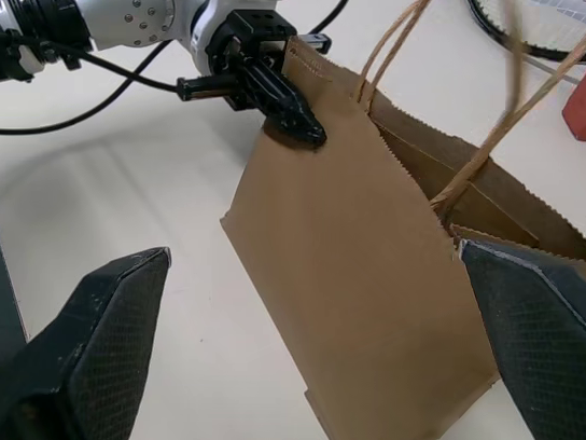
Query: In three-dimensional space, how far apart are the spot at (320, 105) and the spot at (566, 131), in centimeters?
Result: 37.5 centimeters
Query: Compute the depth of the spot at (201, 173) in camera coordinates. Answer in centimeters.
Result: 36.7 centimeters
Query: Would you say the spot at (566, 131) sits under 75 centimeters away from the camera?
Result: yes
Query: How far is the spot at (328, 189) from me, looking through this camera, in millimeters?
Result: 233 millimeters
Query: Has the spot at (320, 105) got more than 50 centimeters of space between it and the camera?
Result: no
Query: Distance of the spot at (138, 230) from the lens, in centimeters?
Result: 32.9 centimeters
